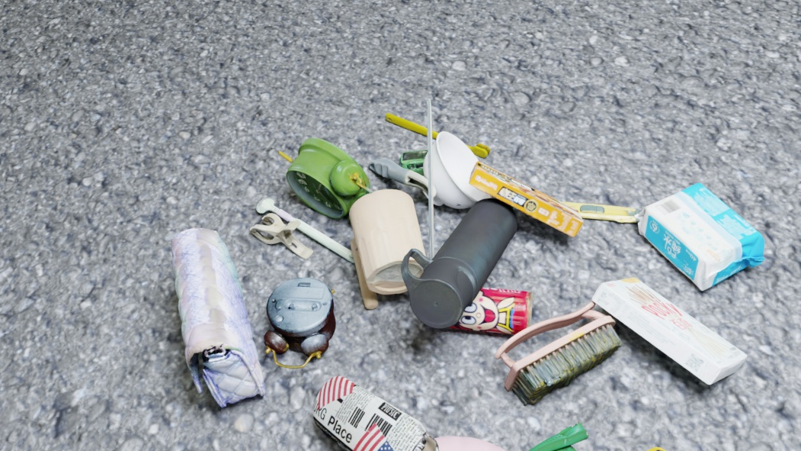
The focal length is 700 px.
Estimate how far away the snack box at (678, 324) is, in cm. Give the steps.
Edges: (602, 282), (732, 373)
True size across the view ≈ 17.9 cm
Apparent size = √((732 - 602)² + (373 - 282)²) = 159 px
Depth = focal length × true size / apparent size = 700 × 17.9 / 159 = 78.8 cm
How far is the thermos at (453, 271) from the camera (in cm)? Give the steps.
Edges: (498, 200), (414, 315)
True size across the view ≈ 16.9 cm
Apparent size = √((498 - 414)² + (315 - 200)²) = 142 px
Depth = focal length × true size / apparent size = 700 × 16.9 / 142 = 83.3 cm
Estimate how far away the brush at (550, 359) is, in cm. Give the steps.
Edges: (504, 387), (615, 321)
True size across the view ≈ 14.5 cm
Apparent size = √((615 - 504)² + (387 - 321)²) = 129 px
Depth = focal length × true size / apparent size = 700 × 14.5 / 129 = 78.7 cm
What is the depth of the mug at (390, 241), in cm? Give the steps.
Edges: (376, 190), (399, 293)
True size across the view ≈ 13.3 cm
Apparent size = √((399 - 376)² + (293 - 190)²) = 106 px
Depth = focal length × true size / apparent size = 700 × 13.3 / 106 = 87.8 cm
